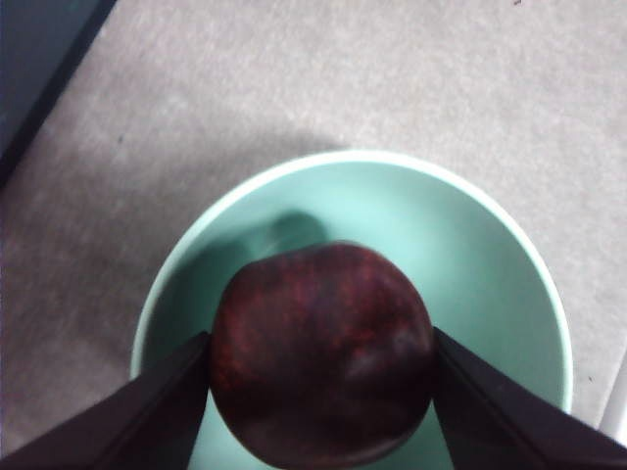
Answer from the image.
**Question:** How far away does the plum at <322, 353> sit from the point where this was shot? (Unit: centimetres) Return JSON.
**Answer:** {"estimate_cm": 9.6}

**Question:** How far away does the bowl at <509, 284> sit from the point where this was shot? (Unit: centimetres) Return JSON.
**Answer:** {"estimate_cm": 14.1}

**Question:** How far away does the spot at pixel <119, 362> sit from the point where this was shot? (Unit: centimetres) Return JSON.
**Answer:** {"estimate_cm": 16.5}

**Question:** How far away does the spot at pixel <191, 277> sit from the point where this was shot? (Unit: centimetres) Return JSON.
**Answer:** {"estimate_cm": 13.3}

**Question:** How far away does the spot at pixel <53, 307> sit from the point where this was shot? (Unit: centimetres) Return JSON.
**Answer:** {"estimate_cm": 16.4}

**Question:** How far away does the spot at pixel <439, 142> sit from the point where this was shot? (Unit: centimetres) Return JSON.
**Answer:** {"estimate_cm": 19.0}

